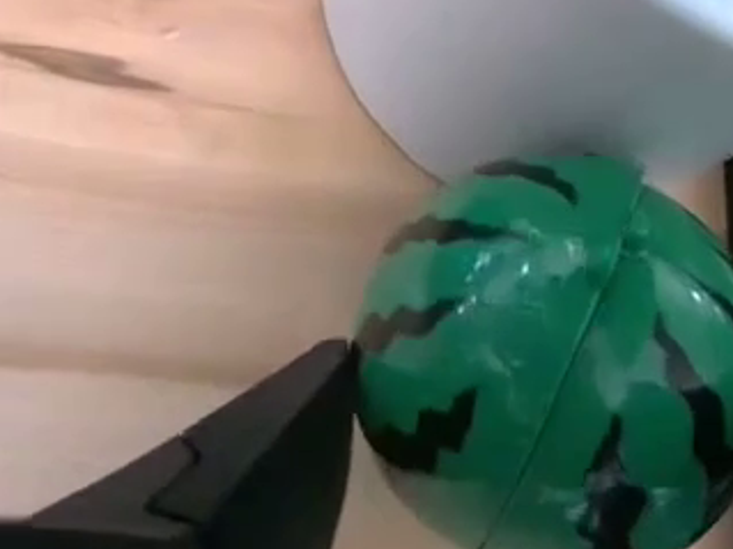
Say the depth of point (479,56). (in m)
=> 0.103 m.
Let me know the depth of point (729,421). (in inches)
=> 3.5 in.
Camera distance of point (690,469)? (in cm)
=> 8.7 cm.
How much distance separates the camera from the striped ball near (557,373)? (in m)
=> 0.087 m.
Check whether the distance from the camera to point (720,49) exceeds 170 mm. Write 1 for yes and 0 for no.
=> 0
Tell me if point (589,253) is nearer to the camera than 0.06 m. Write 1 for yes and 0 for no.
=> 0
